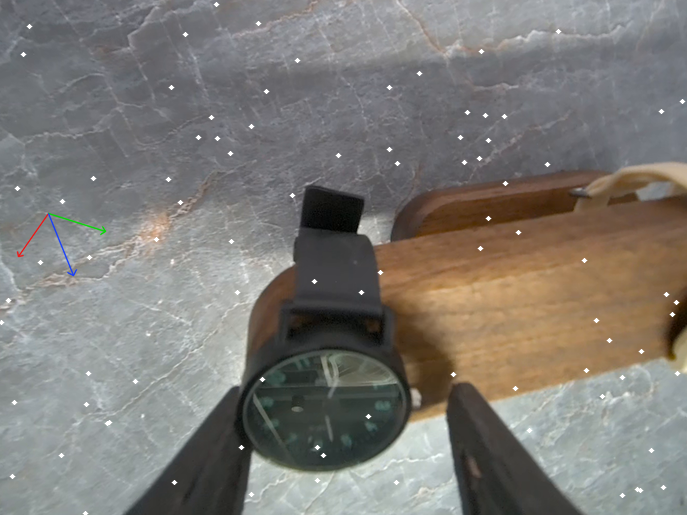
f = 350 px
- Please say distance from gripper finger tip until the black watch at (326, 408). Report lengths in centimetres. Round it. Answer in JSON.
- {"result_cm": 2}
